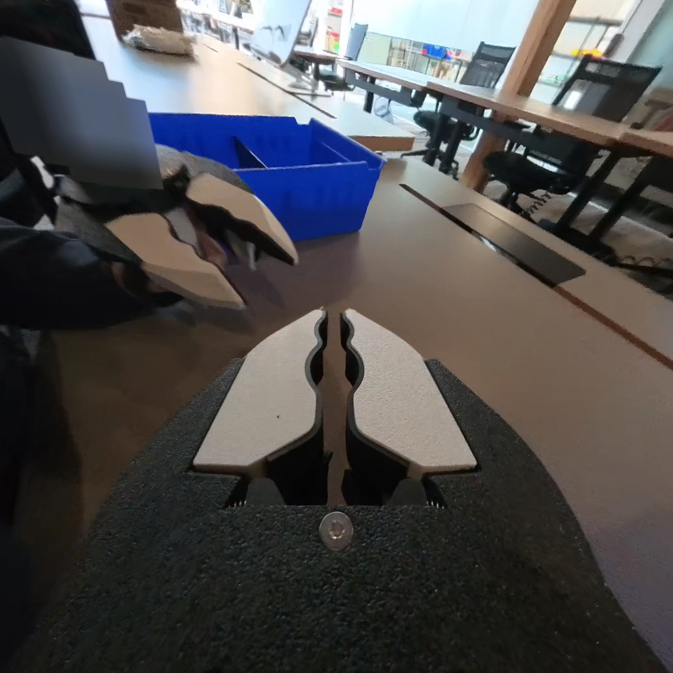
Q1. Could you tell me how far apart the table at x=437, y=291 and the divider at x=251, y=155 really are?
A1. 0.318 meters

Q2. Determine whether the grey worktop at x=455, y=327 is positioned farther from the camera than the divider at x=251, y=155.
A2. no

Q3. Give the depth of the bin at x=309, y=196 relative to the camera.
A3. 0.350 meters

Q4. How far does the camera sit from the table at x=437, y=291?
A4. 0.368 meters

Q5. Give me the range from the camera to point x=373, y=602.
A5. 0.041 meters

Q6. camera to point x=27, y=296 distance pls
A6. 0.230 meters

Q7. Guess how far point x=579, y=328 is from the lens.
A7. 0.354 meters

